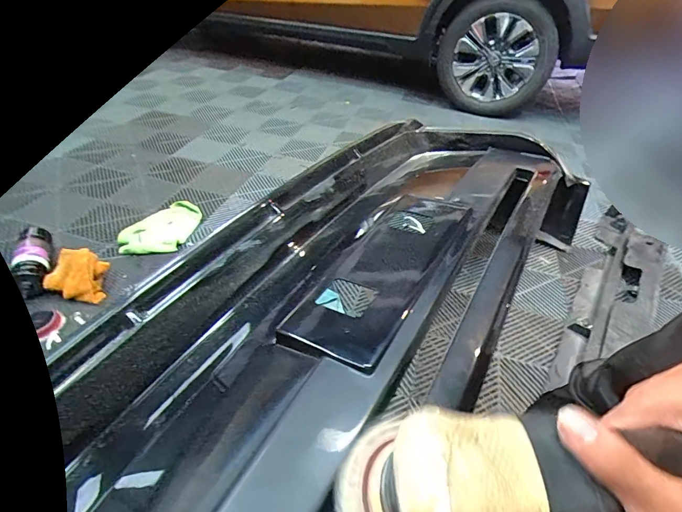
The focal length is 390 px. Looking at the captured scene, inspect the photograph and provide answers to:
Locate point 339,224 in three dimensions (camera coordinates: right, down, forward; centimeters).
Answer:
(-0.2, -5.3, 66.2)

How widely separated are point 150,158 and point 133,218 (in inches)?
14.67

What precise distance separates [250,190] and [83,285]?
64.3 cm

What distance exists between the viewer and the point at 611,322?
1.060m

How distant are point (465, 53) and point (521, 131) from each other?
0.513m

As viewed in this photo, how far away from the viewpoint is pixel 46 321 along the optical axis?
965 millimetres

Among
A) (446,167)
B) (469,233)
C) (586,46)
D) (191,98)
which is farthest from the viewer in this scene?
(191,98)

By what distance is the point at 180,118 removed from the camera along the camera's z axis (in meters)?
1.963

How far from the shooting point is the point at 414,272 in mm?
500

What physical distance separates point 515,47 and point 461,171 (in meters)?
1.552

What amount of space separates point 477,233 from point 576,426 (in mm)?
393

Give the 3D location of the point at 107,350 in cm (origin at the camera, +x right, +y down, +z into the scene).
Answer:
(-23.6, 9.5, 39.7)

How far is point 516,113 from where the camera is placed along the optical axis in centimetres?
238.4

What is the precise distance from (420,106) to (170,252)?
1.653 meters

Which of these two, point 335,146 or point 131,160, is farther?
point 335,146

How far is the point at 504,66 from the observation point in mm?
2032

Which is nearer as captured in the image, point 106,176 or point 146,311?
point 146,311

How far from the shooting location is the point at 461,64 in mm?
2095

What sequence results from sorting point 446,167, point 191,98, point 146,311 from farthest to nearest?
point 191,98 → point 446,167 → point 146,311

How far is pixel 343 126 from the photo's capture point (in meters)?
1.907

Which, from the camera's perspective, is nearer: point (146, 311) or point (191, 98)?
point (146, 311)

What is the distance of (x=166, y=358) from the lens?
43.4 centimetres

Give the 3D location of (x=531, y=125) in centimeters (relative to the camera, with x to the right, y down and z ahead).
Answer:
(103.2, -70.9, 212.9)
